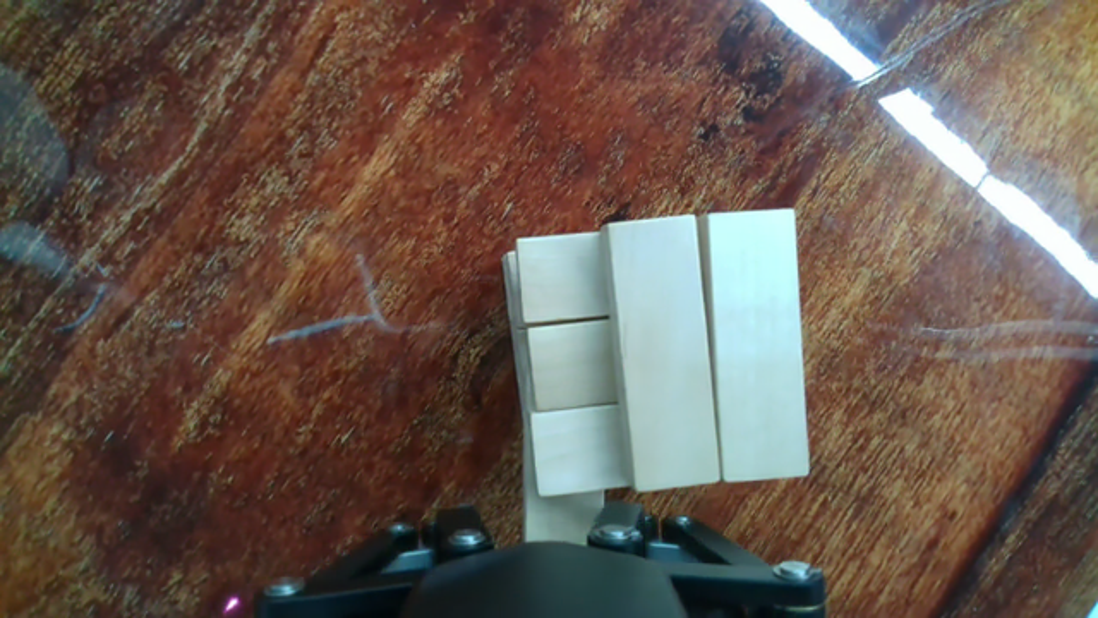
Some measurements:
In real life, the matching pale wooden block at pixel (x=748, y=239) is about 2.9 inches long.
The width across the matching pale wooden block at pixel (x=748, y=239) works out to 1.0 inches.
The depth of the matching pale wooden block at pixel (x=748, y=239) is 8.5 inches.
